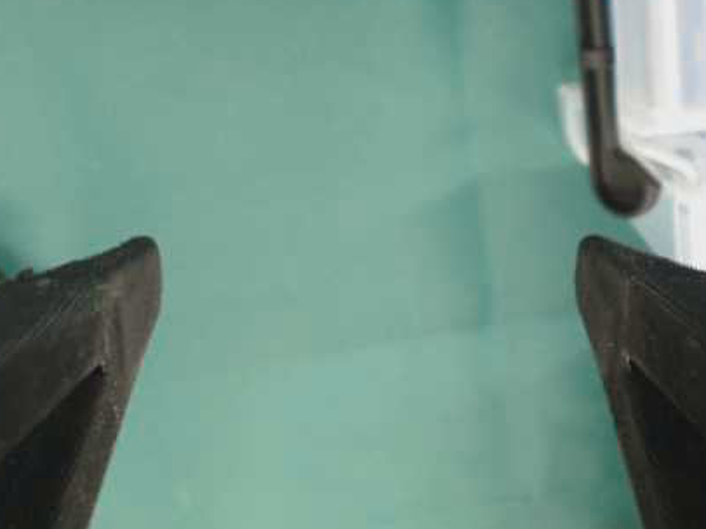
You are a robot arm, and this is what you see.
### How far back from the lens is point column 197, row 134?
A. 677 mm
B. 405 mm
B. 405 mm

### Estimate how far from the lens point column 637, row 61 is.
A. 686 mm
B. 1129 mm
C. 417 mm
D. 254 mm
D. 254 mm

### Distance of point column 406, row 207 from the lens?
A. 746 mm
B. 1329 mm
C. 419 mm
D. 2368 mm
C. 419 mm

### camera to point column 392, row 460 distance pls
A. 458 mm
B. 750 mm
A. 458 mm

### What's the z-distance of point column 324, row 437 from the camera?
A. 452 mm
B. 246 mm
A. 452 mm

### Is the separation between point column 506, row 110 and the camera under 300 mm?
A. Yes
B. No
B. No

